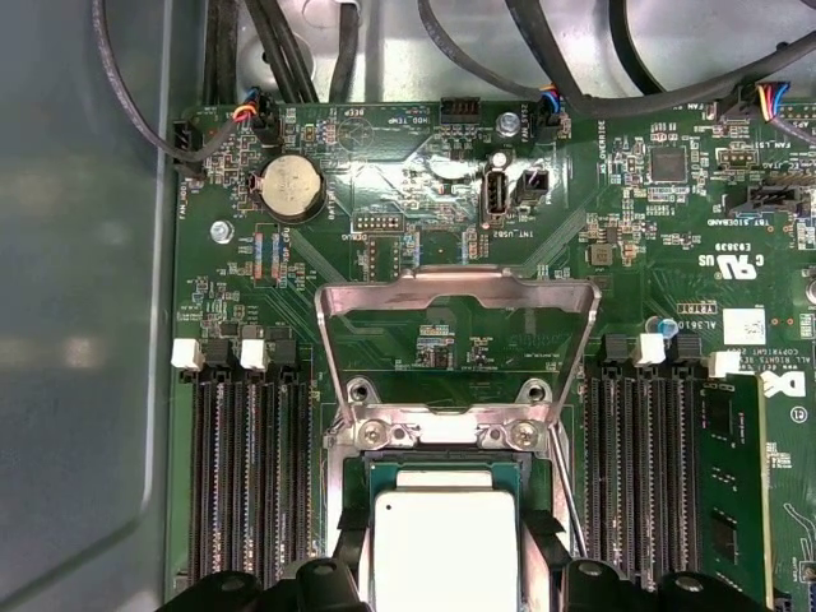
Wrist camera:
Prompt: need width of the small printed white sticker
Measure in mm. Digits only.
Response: 13

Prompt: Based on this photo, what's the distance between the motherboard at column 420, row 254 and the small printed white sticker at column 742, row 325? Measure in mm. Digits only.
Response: 105

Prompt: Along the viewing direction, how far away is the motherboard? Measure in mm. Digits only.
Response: 165

